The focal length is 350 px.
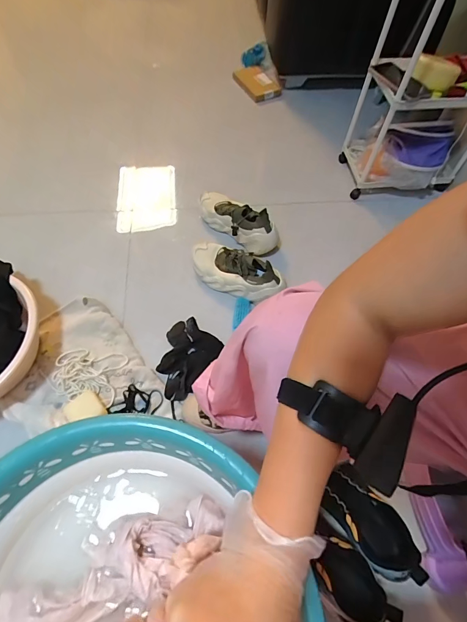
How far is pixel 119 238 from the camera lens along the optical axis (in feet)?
3.602

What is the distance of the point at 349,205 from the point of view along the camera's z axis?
1.107 metres

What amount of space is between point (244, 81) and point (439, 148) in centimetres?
80.2

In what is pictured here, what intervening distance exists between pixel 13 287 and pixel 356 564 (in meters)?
0.869

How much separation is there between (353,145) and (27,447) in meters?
1.183

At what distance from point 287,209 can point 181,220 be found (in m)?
0.339

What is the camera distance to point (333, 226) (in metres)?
1.150

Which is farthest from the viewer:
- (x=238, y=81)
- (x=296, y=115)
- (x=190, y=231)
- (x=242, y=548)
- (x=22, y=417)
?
(x=296, y=115)

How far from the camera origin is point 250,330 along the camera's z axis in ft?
1.186

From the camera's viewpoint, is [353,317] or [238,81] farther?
[238,81]

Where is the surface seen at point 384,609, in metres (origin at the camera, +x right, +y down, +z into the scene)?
(0.221, 0.438, 0.507)

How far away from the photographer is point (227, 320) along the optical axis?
2.814ft

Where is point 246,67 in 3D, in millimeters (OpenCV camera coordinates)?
(55, -1019, 1446)

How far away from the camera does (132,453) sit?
1.329ft

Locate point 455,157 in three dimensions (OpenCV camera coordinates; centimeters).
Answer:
(68.0, -46.9, 105.8)

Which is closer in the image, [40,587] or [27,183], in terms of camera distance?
[40,587]

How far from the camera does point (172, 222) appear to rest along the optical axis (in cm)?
104.6

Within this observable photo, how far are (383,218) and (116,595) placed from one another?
1.149 m

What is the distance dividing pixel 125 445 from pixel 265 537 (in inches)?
8.19

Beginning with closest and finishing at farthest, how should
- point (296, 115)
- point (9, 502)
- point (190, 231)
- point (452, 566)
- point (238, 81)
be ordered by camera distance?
1. point (9, 502)
2. point (452, 566)
3. point (190, 231)
4. point (238, 81)
5. point (296, 115)

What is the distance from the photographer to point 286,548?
235 mm

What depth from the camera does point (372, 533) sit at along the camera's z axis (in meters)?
0.572

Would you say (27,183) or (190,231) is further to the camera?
(27,183)
